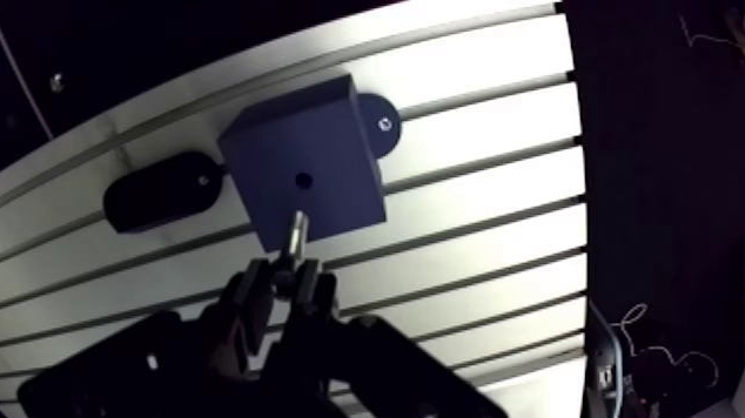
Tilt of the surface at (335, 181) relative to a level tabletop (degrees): 0 deg
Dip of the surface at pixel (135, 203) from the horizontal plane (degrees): 8 deg
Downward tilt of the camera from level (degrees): 63 deg
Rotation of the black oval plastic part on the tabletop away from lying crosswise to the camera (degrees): 15 deg
